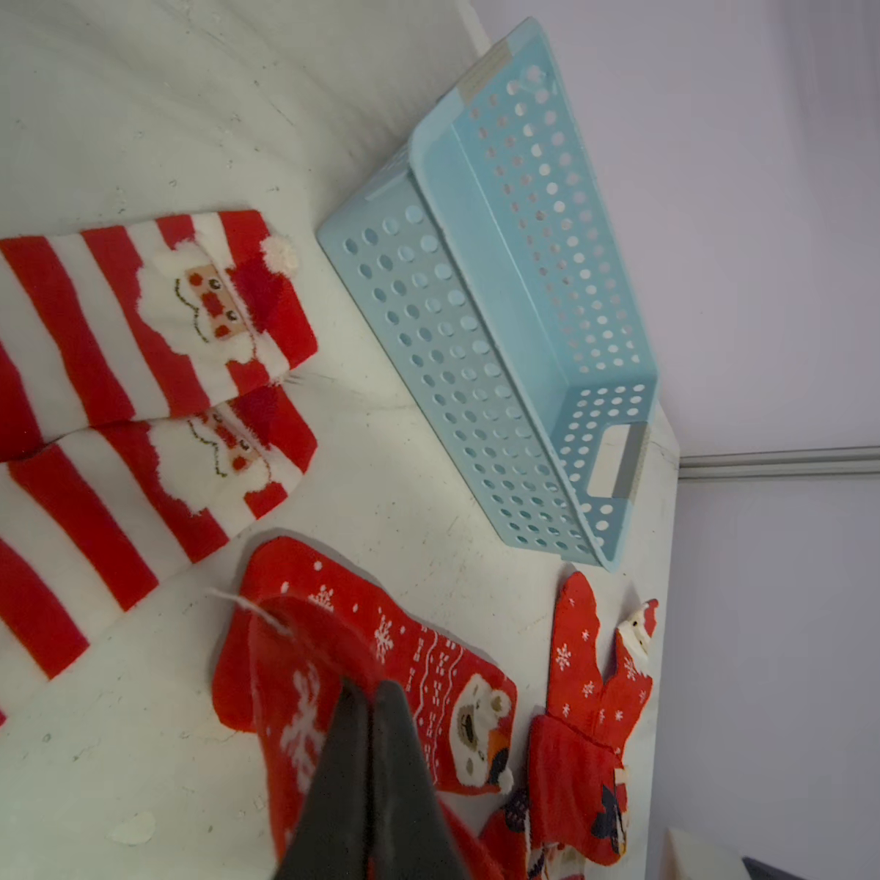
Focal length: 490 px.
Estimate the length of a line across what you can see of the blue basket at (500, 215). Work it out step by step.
True span ≈ 28.1 cm
Opposite edges: (425, 117), (576, 562)
Apparent span = √((576 − 425)² + (562 − 117)²) = 470 px
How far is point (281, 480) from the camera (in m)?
0.240
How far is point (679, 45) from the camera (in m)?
0.421
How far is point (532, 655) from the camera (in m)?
0.419
